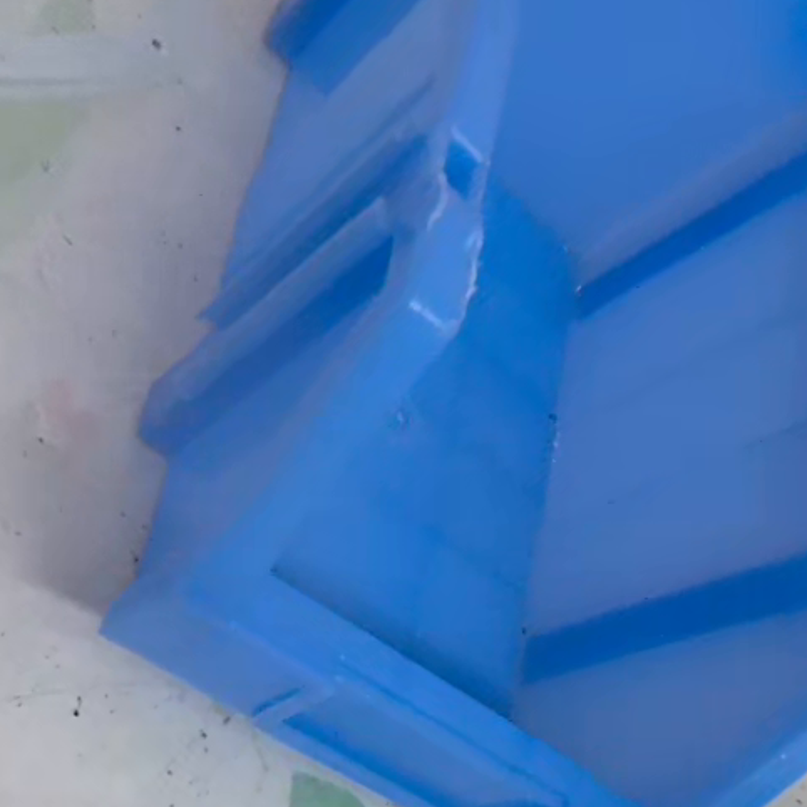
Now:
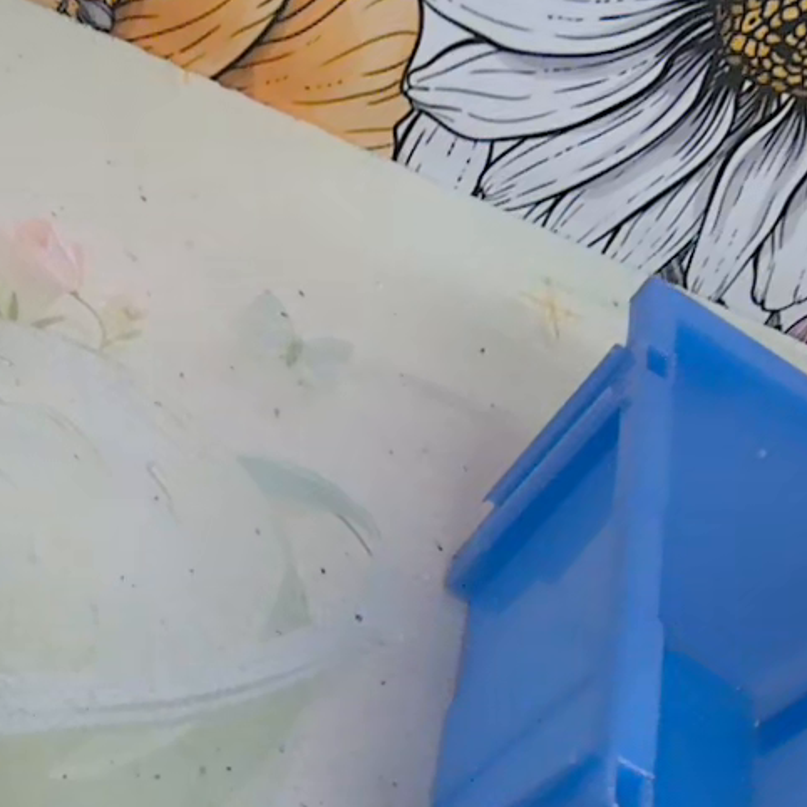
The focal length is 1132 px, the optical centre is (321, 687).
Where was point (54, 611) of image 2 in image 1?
out of view
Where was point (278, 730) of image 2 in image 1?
[42, 144]
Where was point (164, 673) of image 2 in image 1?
out of view
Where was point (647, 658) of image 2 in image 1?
[497, 33]
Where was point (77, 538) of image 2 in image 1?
out of view
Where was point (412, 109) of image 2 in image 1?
out of view
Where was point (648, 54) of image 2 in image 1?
out of view
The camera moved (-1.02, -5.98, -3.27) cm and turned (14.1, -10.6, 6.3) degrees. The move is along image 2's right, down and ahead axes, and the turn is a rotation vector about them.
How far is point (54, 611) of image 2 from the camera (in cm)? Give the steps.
Same point in image 1: out of view, so can't triangulate
Depth by eye ≈ 33.0 cm
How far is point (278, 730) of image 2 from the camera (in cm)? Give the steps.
Same point in image 1: (42, 144)
Lens distortion: small, but non-square pixels can throw off triangulation
Depth by eye ≈ 34.6 cm
